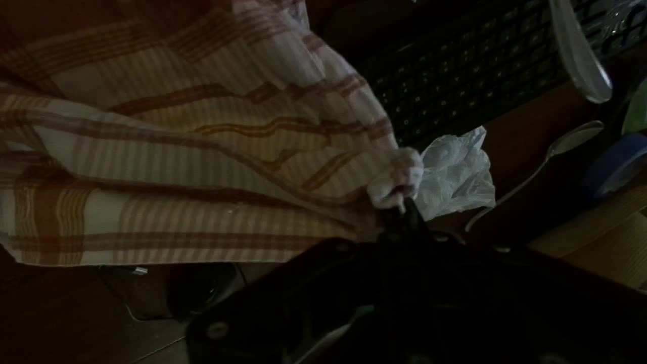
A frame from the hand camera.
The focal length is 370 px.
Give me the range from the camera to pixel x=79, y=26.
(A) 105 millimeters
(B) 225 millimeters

(B) 225 millimeters

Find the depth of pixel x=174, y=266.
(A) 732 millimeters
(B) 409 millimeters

(B) 409 millimeters

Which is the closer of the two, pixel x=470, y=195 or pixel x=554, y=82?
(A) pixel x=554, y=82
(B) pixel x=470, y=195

(A) pixel x=554, y=82

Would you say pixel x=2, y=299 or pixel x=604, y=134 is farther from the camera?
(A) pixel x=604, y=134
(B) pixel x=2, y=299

(A) pixel x=604, y=134

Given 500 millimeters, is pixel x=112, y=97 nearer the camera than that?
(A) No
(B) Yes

(B) Yes

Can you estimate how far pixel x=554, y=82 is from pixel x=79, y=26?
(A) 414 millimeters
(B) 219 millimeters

(A) 414 millimeters

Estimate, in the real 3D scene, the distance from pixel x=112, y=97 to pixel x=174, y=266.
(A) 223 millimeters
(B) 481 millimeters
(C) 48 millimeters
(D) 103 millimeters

(A) 223 millimeters

